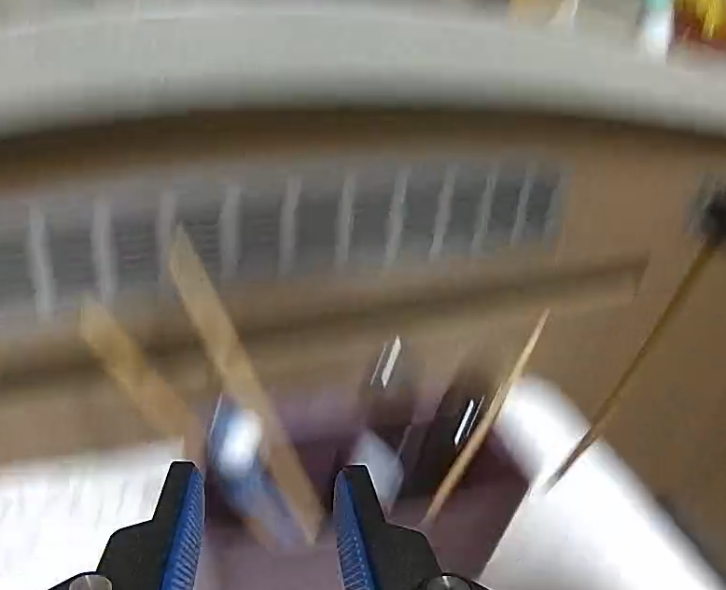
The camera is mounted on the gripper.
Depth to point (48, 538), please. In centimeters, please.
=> 31.6cm
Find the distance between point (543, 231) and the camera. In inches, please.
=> 17.7in
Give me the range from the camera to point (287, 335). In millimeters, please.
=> 391mm
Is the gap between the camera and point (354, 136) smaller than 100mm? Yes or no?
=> no
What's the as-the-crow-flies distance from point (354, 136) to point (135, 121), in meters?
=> 0.129m
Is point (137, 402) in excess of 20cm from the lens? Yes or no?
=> yes
